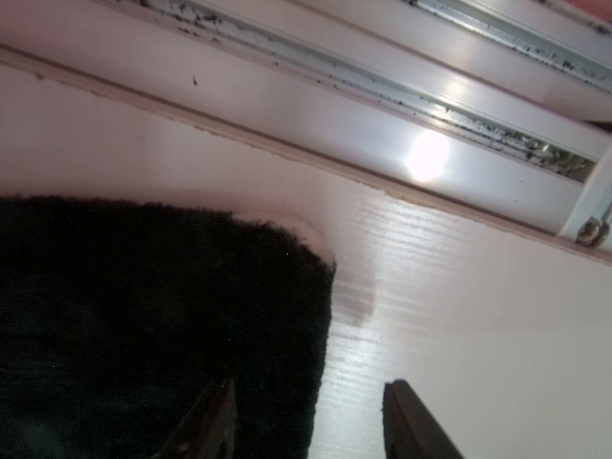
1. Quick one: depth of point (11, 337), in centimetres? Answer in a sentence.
The z-distance from the camera to point (11, 337) is 10.8 centimeters.
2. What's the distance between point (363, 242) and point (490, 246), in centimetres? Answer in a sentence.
Point (490, 246) lies at a distance from point (363, 242) of about 4.7 centimeters.
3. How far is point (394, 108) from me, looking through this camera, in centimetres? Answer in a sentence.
Point (394, 108) appears at a camera distance of 10.8 centimeters.
